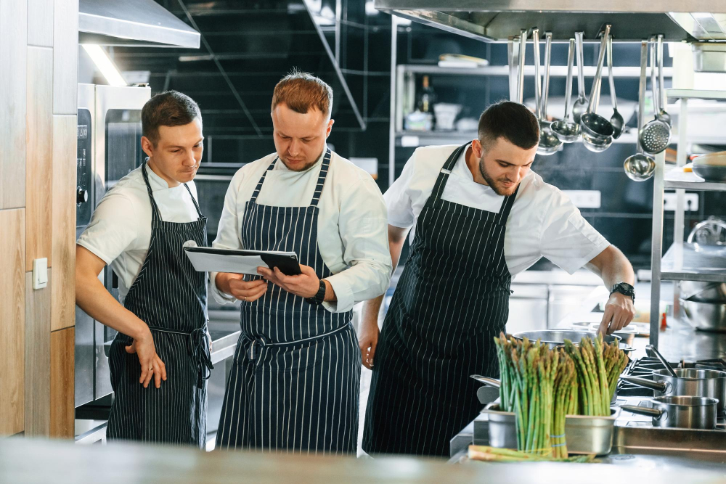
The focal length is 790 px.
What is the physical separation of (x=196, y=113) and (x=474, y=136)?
4574 mm

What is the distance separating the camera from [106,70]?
11.1 ft

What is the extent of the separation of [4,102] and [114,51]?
448 centimetres

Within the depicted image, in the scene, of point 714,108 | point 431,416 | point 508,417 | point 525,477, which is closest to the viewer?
point 525,477

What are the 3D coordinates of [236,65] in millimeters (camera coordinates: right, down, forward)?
(-957, -1332, 5930)

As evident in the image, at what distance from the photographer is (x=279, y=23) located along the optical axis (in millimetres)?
5473

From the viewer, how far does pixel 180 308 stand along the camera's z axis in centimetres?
237

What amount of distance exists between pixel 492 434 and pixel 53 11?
1.59 meters

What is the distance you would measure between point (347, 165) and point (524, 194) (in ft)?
2.06

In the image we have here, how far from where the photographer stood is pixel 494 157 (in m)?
2.37

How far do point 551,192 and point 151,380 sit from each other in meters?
1.37

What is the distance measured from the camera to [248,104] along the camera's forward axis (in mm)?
6516

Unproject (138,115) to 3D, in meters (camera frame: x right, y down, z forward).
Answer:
(-0.89, -0.50, 3.10)

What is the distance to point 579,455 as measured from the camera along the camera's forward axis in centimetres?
162

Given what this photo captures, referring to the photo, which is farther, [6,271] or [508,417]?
[6,271]

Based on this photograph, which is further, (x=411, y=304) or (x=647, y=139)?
(x=647, y=139)

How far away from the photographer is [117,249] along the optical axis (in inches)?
87.6

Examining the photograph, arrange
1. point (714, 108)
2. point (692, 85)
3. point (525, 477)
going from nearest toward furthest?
point (525, 477), point (692, 85), point (714, 108)

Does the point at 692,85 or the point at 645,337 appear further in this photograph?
the point at 692,85

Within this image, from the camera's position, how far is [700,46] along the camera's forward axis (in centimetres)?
294

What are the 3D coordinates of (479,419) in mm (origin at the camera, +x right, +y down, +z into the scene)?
(258, 393, 1742)

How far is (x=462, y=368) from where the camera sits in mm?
2482

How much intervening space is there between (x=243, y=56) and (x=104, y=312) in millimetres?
3925
